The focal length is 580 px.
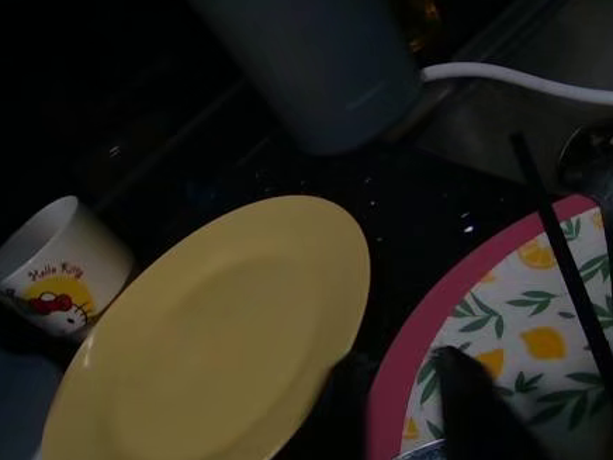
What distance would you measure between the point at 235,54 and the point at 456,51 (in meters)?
0.17

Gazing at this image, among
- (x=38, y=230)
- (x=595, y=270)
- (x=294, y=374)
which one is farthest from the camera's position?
(x=38, y=230)

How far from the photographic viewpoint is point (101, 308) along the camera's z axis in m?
0.40

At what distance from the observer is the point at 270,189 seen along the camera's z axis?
1.390ft

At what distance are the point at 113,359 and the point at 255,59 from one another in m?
0.20

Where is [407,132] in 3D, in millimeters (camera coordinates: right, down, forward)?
(70, -67, 389)

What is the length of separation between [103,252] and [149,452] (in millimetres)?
164

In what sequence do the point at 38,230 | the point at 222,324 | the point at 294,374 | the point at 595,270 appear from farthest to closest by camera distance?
the point at 38,230, the point at 222,324, the point at 294,374, the point at 595,270

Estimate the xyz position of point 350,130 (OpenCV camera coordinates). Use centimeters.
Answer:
(3.0, -6.6, 37.6)

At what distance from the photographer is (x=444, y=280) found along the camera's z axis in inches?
9.22

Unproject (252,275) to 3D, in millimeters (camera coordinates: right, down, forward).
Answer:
(-32, 28, 344)

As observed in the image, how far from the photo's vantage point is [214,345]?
0.32m

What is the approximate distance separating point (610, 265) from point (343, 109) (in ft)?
0.69

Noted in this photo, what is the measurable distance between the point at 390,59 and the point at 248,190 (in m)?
0.15

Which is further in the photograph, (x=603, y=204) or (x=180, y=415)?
(x=180, y=415)

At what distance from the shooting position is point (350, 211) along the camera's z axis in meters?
0.35

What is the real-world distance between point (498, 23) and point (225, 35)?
0.699 ft

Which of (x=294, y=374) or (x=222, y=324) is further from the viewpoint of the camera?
(x=222, y=324)

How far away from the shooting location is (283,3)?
0.33 m

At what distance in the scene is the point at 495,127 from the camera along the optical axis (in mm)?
370

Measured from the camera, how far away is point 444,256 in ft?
0.89

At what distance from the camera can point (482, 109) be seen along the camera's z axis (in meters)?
0.39

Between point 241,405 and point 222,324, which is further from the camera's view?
point 222,324
